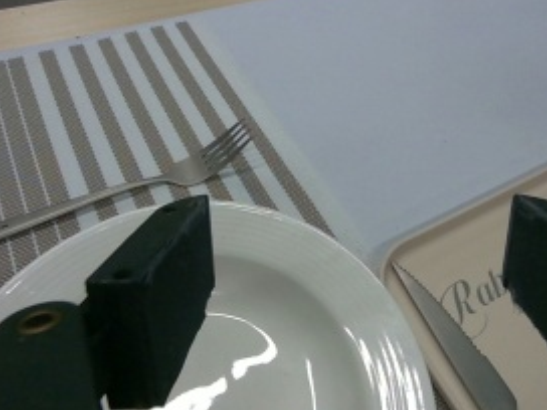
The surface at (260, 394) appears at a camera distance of 22 cm.
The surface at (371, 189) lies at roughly 30 cm from the camera.
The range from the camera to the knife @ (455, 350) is 23 cm.
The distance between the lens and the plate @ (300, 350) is 23 cm.
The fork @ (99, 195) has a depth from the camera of 29 cm.
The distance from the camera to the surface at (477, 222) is 29 cm.
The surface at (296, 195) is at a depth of 30 cm.
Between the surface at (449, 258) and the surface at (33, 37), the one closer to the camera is the surface at (449, 258).
